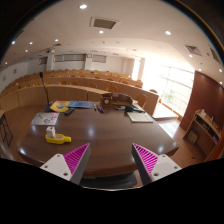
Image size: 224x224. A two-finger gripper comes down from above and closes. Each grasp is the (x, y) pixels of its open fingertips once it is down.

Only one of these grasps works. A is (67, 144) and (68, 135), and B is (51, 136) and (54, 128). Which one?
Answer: B

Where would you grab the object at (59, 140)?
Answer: [[45, 132], [56, 132]]

